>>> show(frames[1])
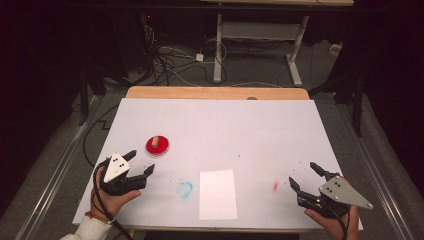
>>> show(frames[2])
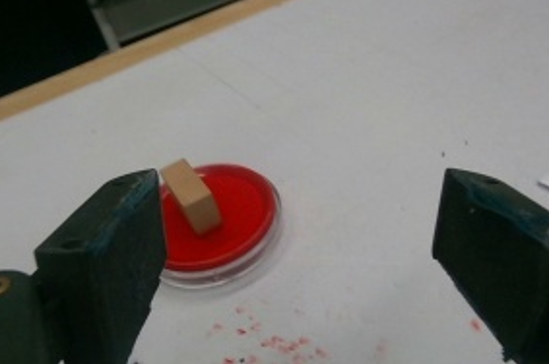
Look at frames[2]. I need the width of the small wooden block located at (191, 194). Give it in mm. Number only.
17
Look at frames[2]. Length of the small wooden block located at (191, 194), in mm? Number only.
40
